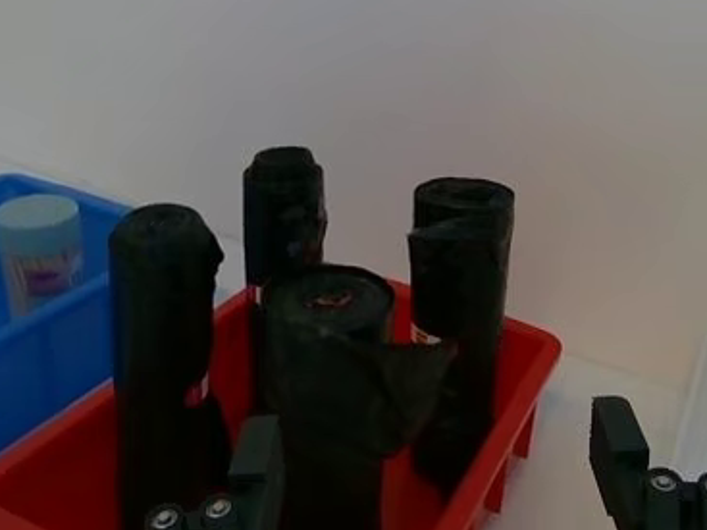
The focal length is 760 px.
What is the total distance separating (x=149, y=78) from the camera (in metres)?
0.624

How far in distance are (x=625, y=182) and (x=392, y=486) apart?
0.226 m

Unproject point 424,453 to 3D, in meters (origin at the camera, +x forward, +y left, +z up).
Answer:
(0.404, -0.038, -0.098)

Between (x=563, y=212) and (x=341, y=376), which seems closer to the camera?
(x=341, y=376)

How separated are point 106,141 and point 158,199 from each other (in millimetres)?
71

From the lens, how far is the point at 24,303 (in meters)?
0.500

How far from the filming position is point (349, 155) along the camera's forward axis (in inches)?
21.82

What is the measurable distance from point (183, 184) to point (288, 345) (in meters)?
0.434

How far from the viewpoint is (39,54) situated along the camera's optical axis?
0.678m

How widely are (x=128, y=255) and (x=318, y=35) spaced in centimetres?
28.6

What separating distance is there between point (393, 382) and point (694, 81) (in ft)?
0.892

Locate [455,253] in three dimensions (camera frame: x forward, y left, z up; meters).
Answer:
(0.337, -0.046, 0.005)

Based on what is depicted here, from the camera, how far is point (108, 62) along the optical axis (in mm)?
640

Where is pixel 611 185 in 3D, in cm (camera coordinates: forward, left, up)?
(45.9, -16.1, 4.9)

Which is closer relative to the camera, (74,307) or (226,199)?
(74,307)

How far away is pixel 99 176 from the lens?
2.328ft

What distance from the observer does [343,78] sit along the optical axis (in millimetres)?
528

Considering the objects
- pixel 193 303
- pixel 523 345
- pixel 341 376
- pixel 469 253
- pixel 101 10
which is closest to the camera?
pixel 341 376

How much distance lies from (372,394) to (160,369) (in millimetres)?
101

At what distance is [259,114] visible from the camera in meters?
0.582

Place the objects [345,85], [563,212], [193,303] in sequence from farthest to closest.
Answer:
[345,85] → [563,212] → [193,303]

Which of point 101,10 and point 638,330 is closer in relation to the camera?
point 638,330

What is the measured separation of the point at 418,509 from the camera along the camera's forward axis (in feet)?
1.289
